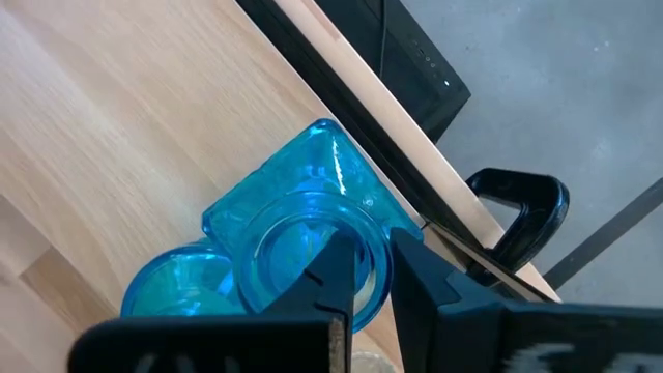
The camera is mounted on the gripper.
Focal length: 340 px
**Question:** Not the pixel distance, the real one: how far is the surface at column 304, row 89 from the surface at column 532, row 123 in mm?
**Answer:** 1110 mm

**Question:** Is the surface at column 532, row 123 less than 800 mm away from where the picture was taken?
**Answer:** no

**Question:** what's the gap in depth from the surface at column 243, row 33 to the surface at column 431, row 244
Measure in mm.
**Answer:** 59 mm

